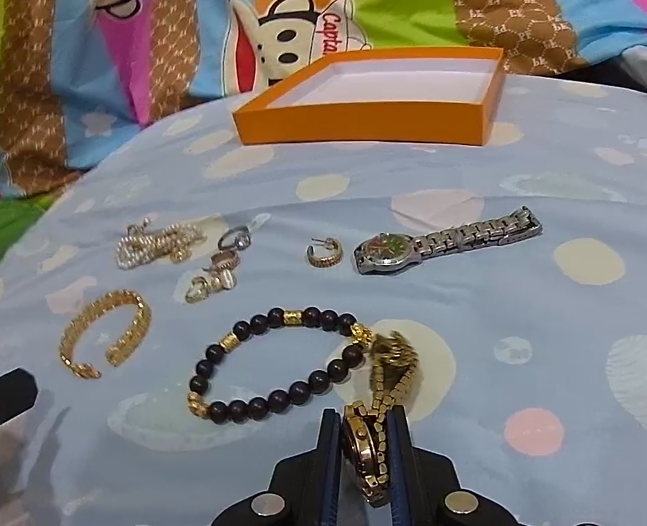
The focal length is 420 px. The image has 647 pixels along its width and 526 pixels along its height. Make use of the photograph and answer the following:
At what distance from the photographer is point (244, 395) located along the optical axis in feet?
0.508

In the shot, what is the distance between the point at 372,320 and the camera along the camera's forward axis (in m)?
0.169

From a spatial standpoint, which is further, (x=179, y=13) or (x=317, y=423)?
(x=179, y=13)

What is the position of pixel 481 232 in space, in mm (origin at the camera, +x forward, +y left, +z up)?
(189, -74, 16)

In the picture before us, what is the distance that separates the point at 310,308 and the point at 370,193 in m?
0.097

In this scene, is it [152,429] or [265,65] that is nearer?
[152,429]

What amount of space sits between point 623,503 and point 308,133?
31.2 cm

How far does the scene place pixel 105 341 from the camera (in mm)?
203

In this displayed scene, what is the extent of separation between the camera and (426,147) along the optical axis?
279 mm

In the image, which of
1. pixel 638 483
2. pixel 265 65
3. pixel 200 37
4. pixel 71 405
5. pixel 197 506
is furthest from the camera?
pixel 200 37

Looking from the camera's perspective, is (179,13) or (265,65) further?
(179,13)

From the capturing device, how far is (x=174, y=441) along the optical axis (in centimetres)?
14.5

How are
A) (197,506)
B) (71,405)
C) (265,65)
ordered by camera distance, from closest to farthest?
(197,506) < (71,405) < (265,65)

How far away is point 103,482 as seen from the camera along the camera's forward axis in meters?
0.136

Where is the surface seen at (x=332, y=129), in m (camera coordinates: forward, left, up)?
(0.313, -0.006, 0.103)

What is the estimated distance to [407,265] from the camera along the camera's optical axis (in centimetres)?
19.0

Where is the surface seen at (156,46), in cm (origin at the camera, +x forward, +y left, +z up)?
(63.1, 29.7, 38.5)

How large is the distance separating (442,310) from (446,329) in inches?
0.42

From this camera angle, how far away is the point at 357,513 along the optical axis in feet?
0.357

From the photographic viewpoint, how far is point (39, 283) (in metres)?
0.282

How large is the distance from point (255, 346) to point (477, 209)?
131mm

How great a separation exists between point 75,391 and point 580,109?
0.416m

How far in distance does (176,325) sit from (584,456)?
7.18 inches
